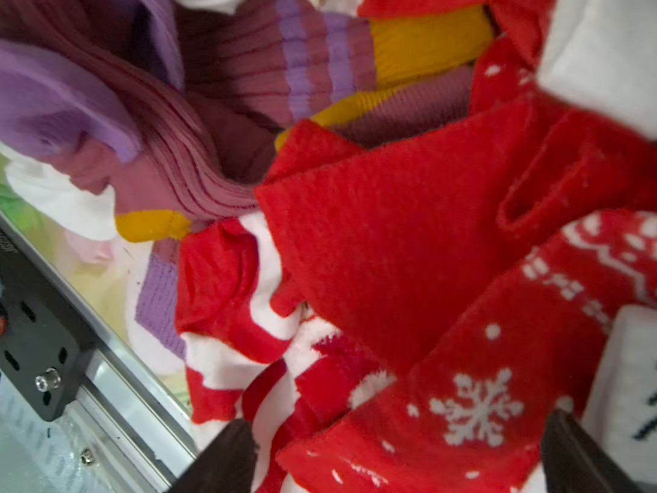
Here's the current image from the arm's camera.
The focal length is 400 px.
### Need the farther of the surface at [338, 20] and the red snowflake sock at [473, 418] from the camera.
The surface at [338, 20]

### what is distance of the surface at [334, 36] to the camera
About 0.148 m

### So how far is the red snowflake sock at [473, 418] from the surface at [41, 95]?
About 0.144 m

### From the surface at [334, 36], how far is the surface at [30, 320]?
About 0.248 m

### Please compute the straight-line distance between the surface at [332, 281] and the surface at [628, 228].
About 0.068 m

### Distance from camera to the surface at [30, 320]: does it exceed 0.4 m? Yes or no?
No

